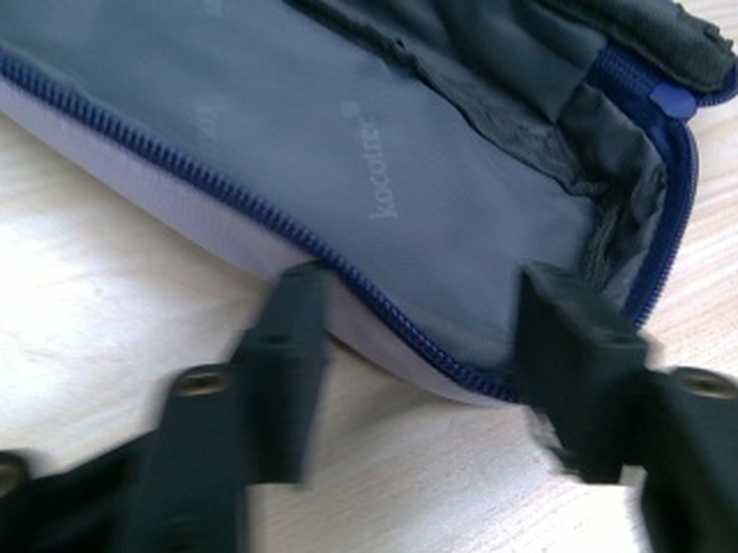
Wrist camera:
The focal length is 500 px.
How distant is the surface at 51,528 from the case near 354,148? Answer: 0.135 m
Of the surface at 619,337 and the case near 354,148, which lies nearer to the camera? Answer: The surface at 619,337
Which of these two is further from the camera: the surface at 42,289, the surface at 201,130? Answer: The surface at 201,130
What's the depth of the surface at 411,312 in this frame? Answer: 0.135 m
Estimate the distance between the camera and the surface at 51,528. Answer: 0.060 m
